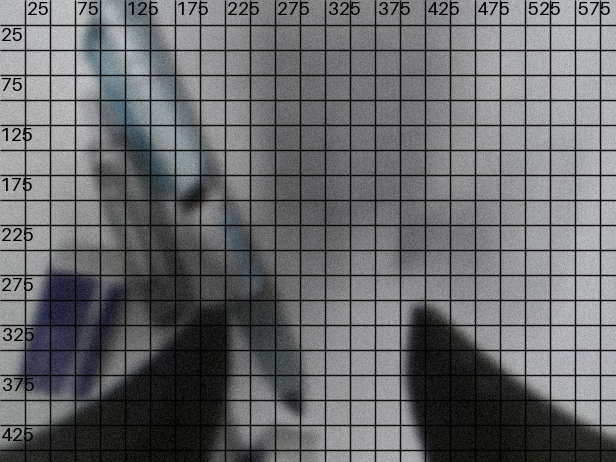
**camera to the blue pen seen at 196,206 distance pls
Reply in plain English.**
The depth is 12.9 centimeters.

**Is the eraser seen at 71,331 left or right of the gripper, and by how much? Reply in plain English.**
Around 7.2 centimeters left.

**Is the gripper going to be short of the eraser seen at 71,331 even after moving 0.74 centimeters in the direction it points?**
yep

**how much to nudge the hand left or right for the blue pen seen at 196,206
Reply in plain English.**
Best guess: 3.3 centimeters left.

